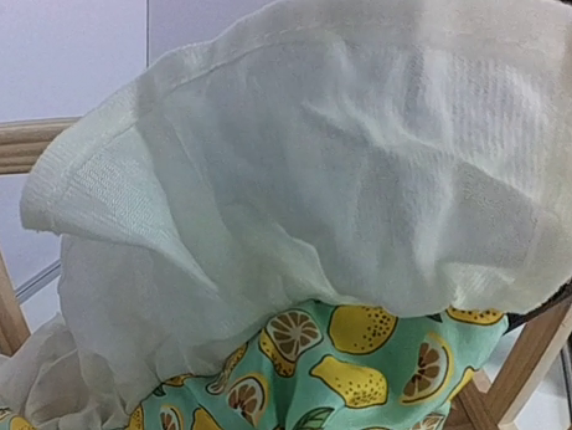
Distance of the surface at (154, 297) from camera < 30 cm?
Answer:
Yes
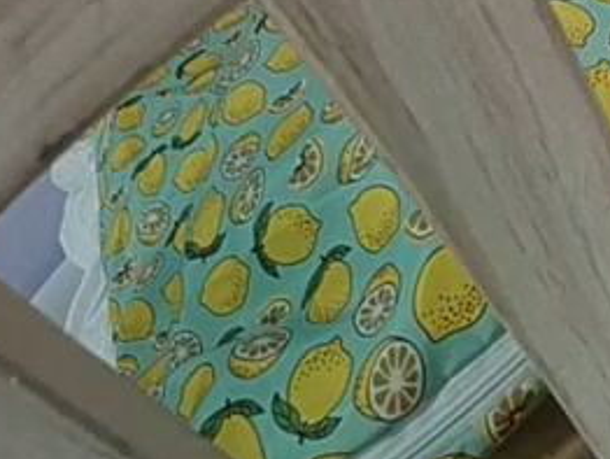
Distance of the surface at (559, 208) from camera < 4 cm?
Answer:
No
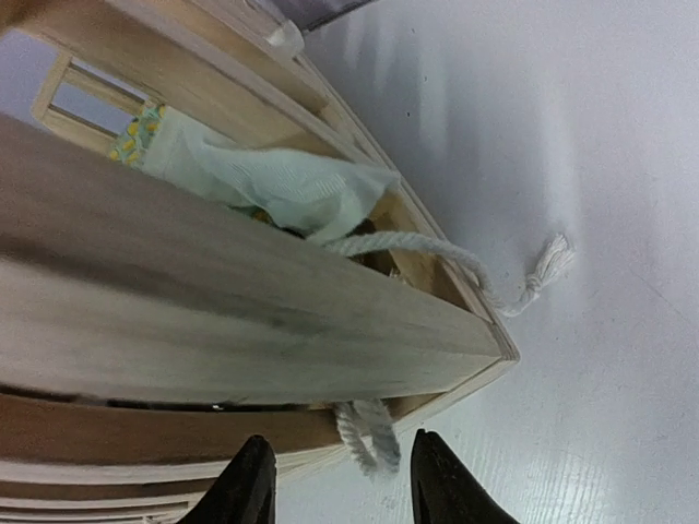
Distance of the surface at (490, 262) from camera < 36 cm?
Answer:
Yes
